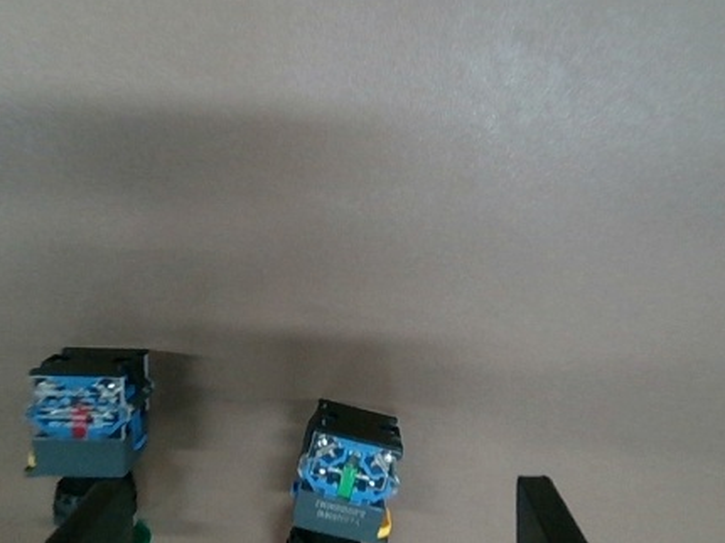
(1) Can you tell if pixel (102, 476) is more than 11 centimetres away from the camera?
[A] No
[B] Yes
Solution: B
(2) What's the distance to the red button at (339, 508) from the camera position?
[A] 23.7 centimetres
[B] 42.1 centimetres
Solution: A
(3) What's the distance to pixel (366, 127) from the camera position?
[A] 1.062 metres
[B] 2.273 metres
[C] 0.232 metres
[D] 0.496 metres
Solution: C
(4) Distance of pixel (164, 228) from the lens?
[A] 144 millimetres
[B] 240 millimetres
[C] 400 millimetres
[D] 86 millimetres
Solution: B
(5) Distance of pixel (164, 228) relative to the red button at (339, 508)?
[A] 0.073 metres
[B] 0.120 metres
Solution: B
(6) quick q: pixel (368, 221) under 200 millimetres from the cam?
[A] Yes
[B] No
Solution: B
